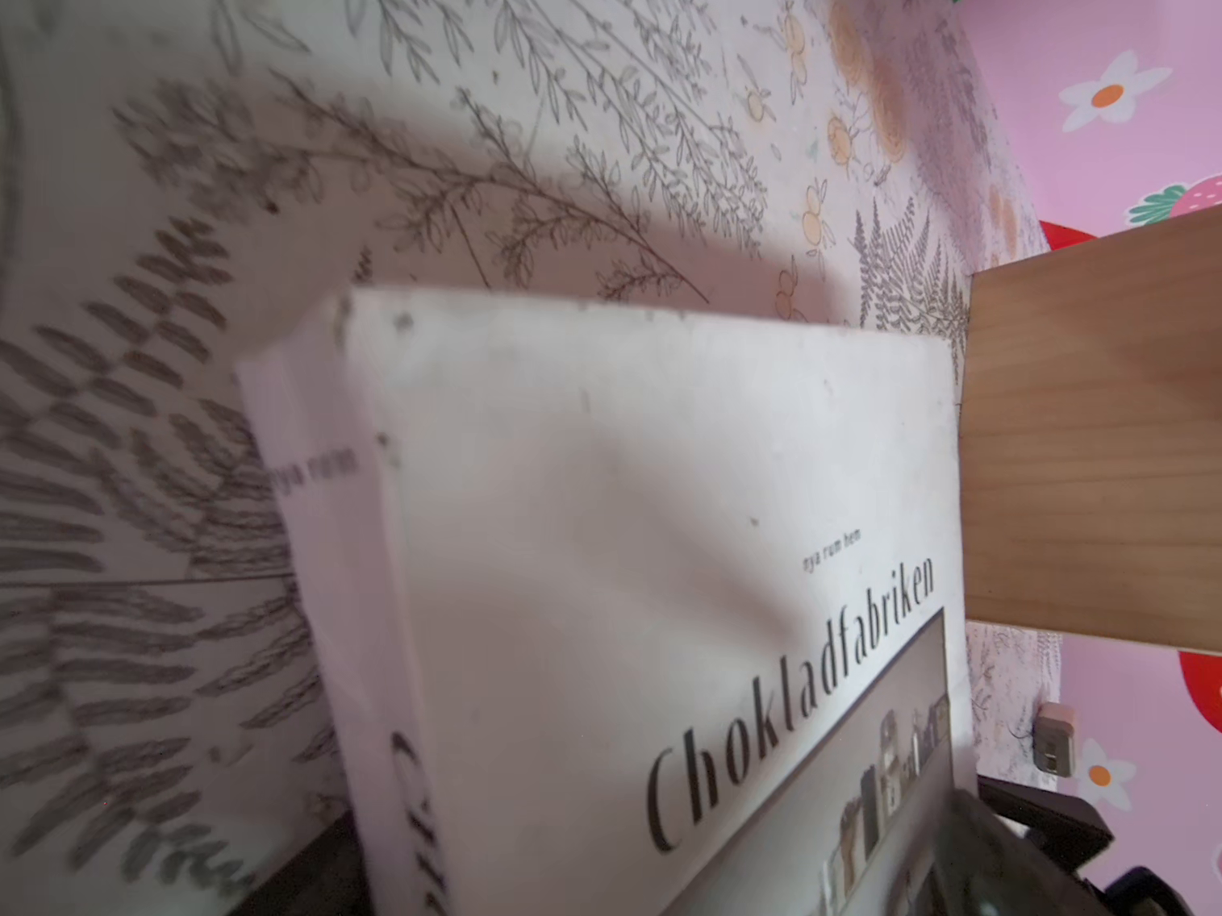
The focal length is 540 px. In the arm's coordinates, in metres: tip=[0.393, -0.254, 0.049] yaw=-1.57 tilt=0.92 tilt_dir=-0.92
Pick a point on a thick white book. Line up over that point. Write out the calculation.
Thick white book: pixel (627, 552)
Spot straight below the gripper: (667, 822)
Error right in the picture ≈ -0.018 m
Error up in the picture ≈ 0.045 m
Picture right, in the arm's axes = (cos(yaw), sin(yaw)) = (cos(-1.57), sin(-1.57)) = (0.001, -1.000)
Picture up, in the arm's axes = (-sin(yaw), cos(yaw)) = (1.000, 0.001)
Move = error right × picture right + error up × picture up = -0.018 × (0.001, -1.000) + 0.045 × (1.000, 0.001) = (0.045, 0.018) m
New position = tip + move = (0.393, -0.254) + (0.045, 0.018) = (0.438, -0.236) m
Length of the move = √(0.045² + 0.018²) = 0.048 m
Lined up before moving (within 0.02 m)? 0.048 ≥ 0.02, so no
